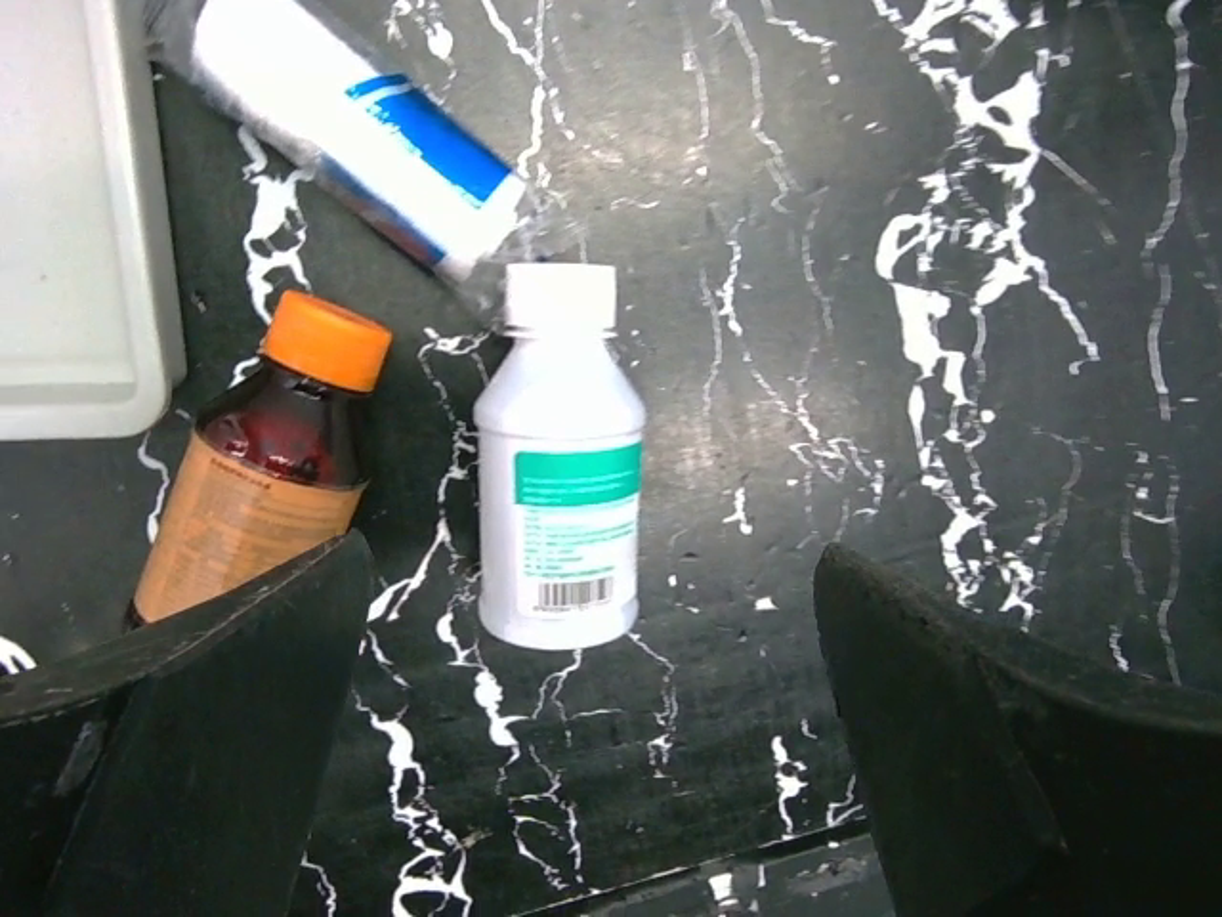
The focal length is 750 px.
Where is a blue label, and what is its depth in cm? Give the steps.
Position in the image: (405, 109)
Opposite edges: (371, 81), (495, 188)
Apparent size = sqrt((495 - 371)^2 + (188 - 81)^2) = 164 px
Physical size: about 3.7 cm
Depth = focal length * physical size / apparent size = 750 * 3.7 / 164 = 16.9 cm
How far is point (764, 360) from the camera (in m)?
0.235
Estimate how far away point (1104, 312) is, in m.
0.250
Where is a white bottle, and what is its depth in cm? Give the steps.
Position in the image: (558, 411)
Opposite edges: (560, 264), (560, 648)
Apparent size = 648 - 264 = 384 px
Physical size: about 9.8 cm
Depth = focal length * physical size / apparent size = 750 * 9.8 / 384 = 19.1 cm
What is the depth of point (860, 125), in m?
0.223
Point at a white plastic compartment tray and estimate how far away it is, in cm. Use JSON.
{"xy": [90, 323], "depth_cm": 20.0}
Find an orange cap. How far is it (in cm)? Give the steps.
Position in the image: (325, 342)
Opposite edges: (273, 321), (381, 364)
Apparent size = sqrt((381 - 273)^2 + (364 - 321)^2) = 116 px
Physical size: about 2.7 cm
Depth = focal length * physical size / apparent size = 750 * 2.7 / 116 = 17.5 cm
